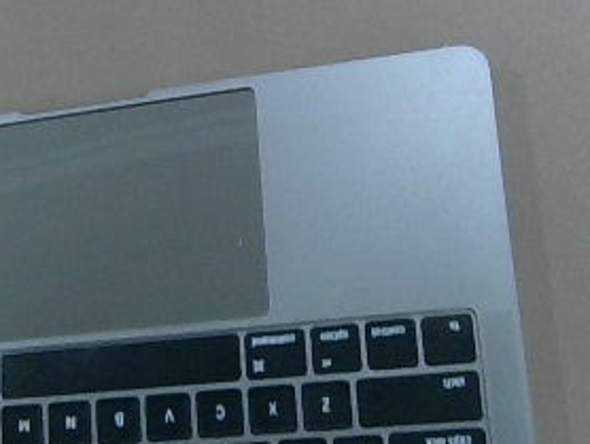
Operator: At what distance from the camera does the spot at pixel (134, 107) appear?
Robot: The depth is 372 millimetres.
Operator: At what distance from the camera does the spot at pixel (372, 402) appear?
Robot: The depth is 333 millimetres.
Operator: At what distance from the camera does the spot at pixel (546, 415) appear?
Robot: The depth is 328 millimetres.
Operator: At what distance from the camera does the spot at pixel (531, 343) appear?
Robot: The depth is 332 millimetres.
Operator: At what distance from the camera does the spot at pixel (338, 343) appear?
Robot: The depth is 339 millimetres.
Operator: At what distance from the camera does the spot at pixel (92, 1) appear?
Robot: The depth is 391 millimetres.
